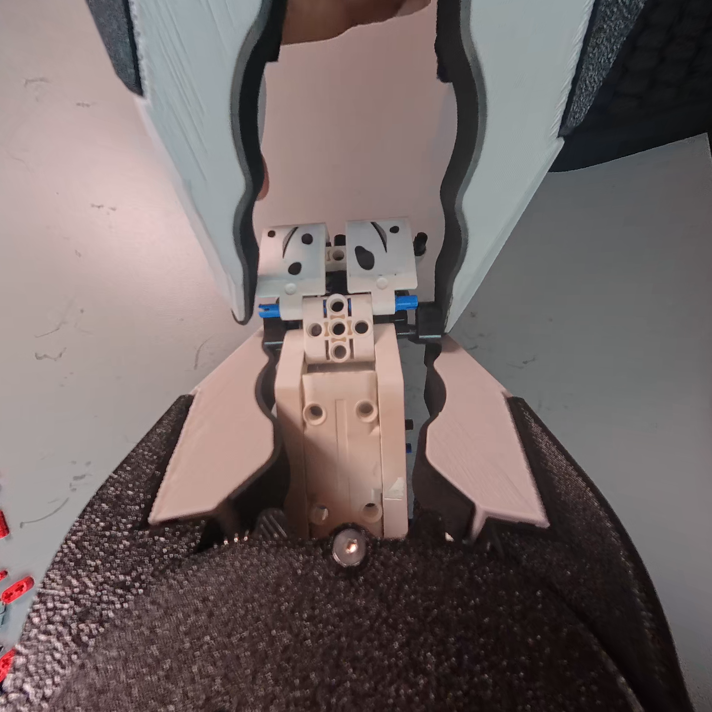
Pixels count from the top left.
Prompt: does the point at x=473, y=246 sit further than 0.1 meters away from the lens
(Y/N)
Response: N

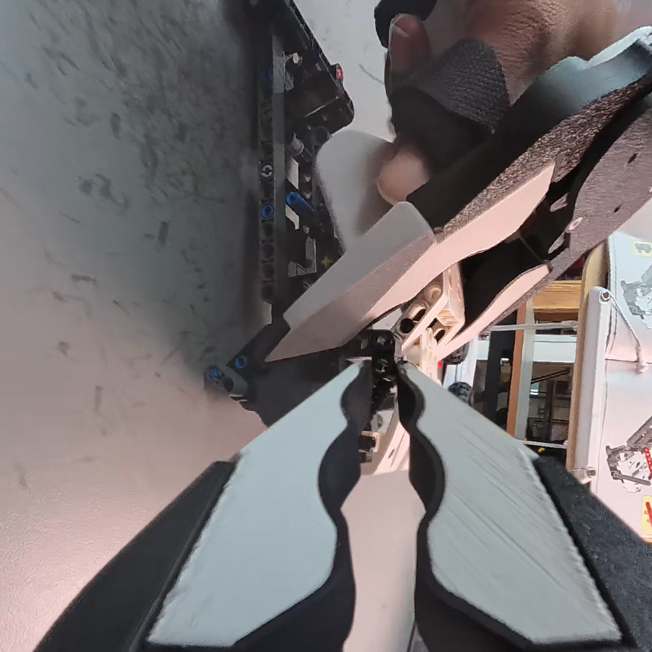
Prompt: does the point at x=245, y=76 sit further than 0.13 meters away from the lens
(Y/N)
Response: Y

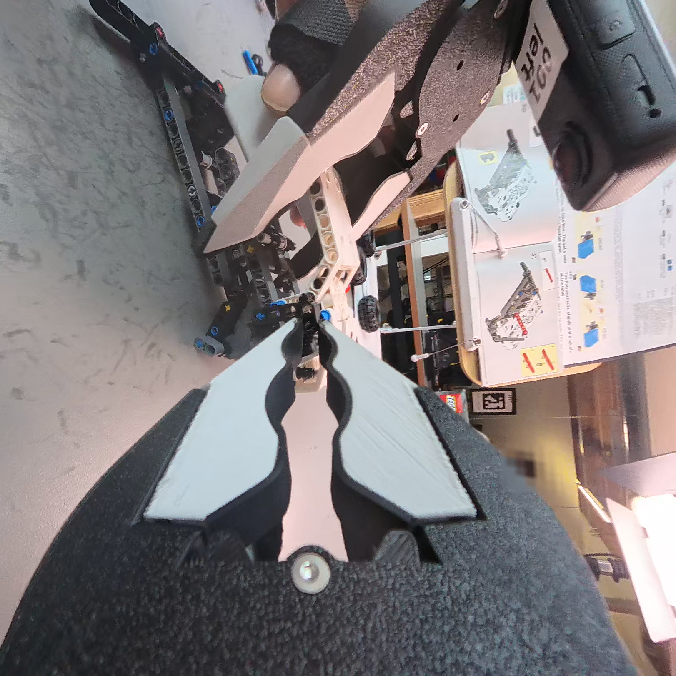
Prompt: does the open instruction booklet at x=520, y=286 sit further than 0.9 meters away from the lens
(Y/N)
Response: N

